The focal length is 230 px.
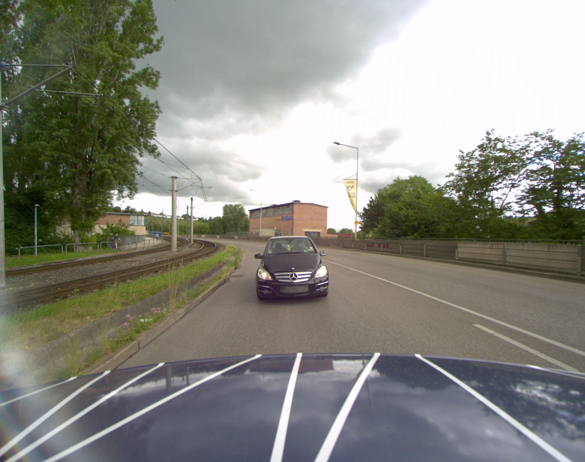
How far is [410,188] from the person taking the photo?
35.6 meters

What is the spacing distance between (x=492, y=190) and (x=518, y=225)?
5035mm

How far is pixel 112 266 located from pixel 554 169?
85.4ft

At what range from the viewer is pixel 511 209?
1639 cm

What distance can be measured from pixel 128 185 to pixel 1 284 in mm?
20136

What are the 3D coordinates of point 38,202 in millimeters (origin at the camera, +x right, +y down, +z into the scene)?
(-22923, -2511, 21788)

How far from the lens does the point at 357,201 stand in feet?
76.4

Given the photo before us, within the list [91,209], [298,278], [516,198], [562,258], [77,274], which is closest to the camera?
[298,278]

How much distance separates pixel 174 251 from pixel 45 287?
12310mm

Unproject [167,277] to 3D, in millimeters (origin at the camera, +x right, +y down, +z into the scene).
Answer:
(-4392, 1667, 8251)

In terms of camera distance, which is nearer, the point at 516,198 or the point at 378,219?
the point at 516,198

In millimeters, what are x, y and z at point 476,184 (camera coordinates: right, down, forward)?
(12601, -3153, 15355)

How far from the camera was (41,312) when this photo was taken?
17.2 ft

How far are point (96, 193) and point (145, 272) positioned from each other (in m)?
14.8

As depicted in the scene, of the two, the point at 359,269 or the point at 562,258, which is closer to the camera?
the point at 562,258

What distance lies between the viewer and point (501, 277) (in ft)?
26.1

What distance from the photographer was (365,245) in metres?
19.0

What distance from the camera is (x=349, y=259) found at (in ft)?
49.6

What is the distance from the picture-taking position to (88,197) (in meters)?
20.7

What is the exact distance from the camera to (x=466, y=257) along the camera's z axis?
10206 millimetres

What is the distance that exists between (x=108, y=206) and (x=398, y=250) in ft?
79.9

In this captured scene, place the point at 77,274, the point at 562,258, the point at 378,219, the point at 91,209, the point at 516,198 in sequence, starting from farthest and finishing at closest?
the point at 378,219 > the point at 91,209 > the point at 516,198 > the point at 77,274 > the point at 562,258

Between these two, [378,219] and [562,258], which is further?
[378,219]
